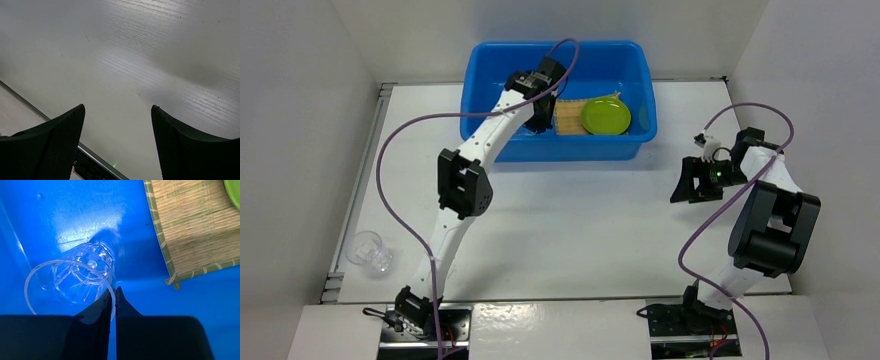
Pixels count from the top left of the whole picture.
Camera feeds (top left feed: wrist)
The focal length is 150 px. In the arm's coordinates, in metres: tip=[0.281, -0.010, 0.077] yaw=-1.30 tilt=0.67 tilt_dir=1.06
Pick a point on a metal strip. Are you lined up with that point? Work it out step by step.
Metal strip: at (94, 158)
Going straight down, the gripper lands at: (143, 85)
Error right in the image ≈ -0.107 m
Error up in the image ≈ -0.200 m
Image right, in the arm's axes = (cos(yaw), sin(yaw)) = (cos(-1.30), sin(-1.30)) = (0.267, -0.964)
Image up, in the arm's axes = (-sin(yaw), cos(yaw)) = (0.964, 0.267)
Move = error right · image right + error up · image up = -0.107 · (0.267, -0.964) + (-0.200) · (0.964, 0.267) = (-0.221, 0.050) m
Goal = tip + move = (0.281, -0.010) + (-0.221, 0.050) = (0.060, 0.040) m
Distance to move = √((-0.221)² + 0.050²) = 0.227 m
Lined up (within 0.02 m)? 0.227 ≥ 0.02, so no
